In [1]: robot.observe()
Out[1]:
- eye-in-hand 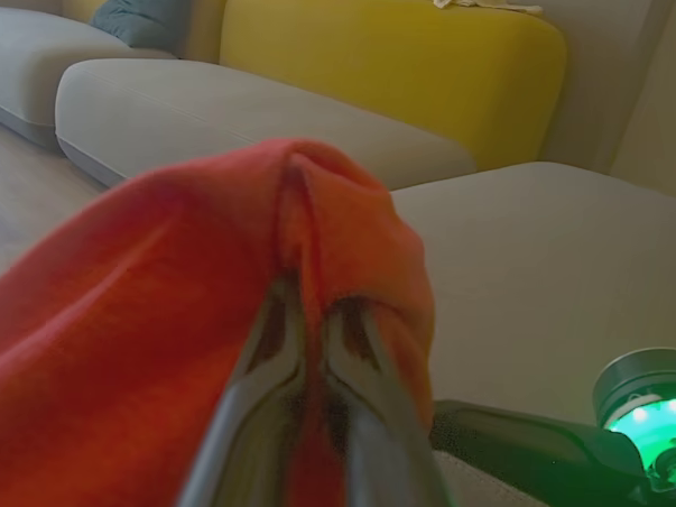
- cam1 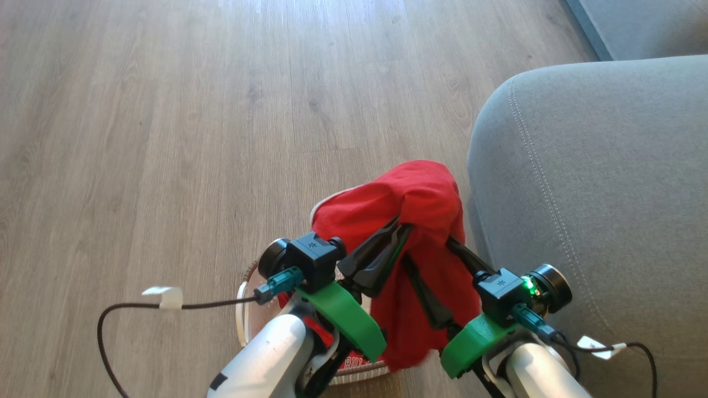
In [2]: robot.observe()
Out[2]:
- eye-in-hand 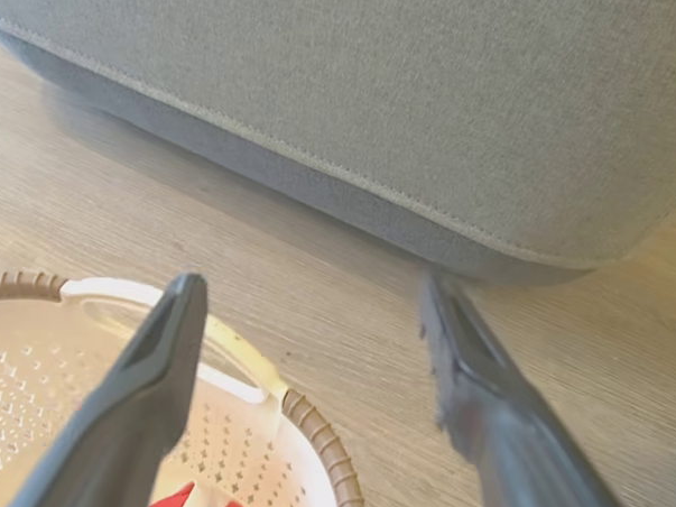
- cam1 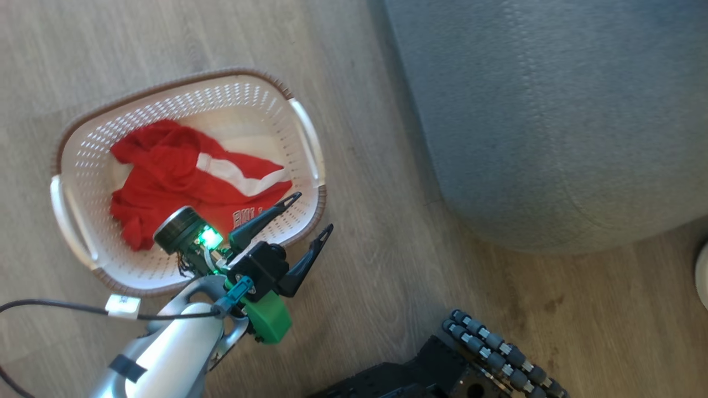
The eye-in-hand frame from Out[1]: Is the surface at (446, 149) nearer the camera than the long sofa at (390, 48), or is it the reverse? The surface at (446, 149).
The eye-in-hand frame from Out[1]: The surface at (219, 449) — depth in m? 0.07 metres.
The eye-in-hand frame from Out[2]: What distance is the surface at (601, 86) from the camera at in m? 0.26 metres.
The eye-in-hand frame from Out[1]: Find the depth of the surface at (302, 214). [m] 0.10 metres.
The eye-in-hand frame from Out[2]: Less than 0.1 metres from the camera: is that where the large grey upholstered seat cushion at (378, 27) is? No.
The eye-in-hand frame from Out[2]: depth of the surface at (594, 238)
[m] 0.34 metres.
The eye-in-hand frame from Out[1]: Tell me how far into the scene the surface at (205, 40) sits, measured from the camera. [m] 1.88 metres.
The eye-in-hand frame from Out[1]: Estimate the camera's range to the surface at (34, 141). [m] 1.74 metres.
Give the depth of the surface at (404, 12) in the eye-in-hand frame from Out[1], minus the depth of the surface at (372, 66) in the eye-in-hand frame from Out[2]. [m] 1.16 metres.
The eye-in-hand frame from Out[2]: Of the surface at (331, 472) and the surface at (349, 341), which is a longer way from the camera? The surface at (349, 341).
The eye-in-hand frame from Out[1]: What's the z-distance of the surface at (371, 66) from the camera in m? 1.53 metres.
